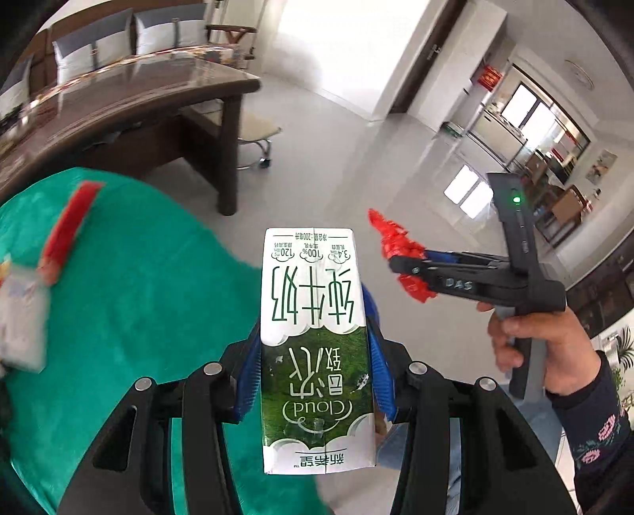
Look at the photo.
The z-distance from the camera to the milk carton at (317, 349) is 101 mm.
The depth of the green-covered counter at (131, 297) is 162 mm.
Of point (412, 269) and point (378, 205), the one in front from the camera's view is point (412, 269).
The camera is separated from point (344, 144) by 1429 mm.
